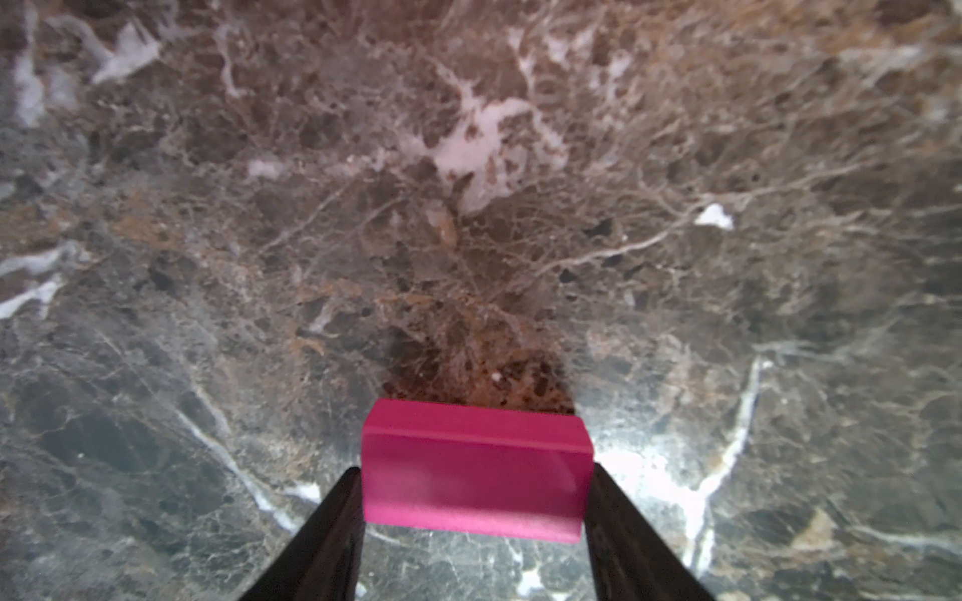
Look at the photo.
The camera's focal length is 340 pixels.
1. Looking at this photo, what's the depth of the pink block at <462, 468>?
3.4 in
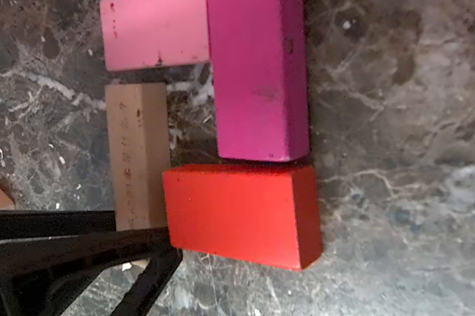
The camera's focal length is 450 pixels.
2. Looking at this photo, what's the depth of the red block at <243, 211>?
6.0 in
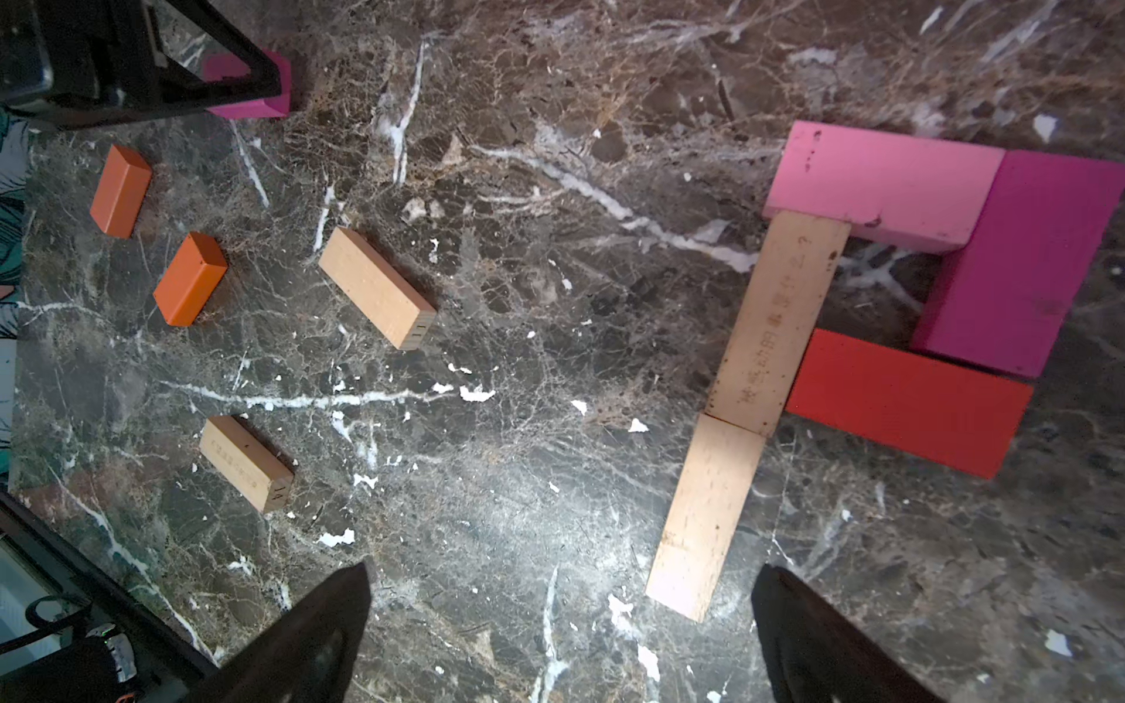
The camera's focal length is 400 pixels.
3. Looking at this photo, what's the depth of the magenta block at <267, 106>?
9.1 in
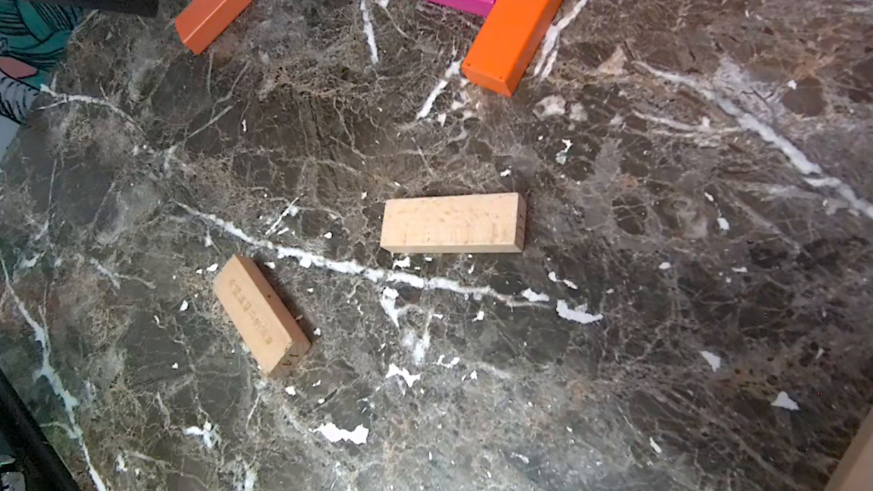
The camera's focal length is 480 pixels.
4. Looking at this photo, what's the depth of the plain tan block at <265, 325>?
10.6 in
